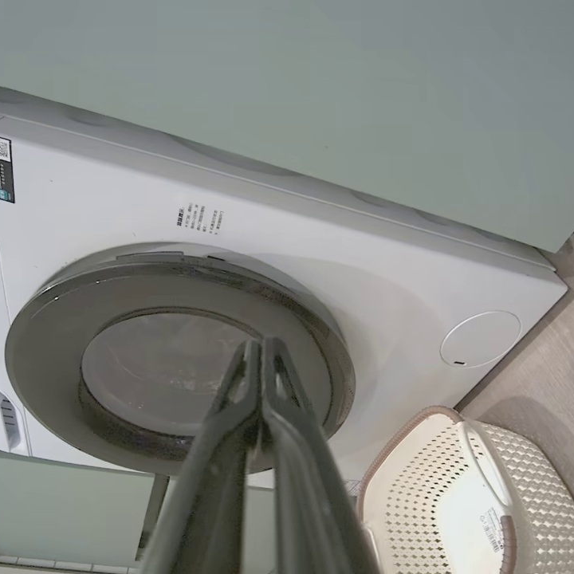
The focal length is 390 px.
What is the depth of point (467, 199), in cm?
41.5
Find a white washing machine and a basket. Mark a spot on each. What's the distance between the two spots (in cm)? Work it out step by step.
White washing machine: pixel (115, 248), depth: about 42.9 cm
Basket: pixel (466, 503), depth: about 60.2 cm
Difference in the image plane: about 61.7 cm
Depth difference = 60.2 - 42.9 = 17.3 cm
Total distance = sqrt(difference in the image plane^2 + depth difference^2) = sqrt(61.7^2 + 17.3^2) = 64.1 cm
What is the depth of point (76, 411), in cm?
60.1
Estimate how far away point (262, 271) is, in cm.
45.3
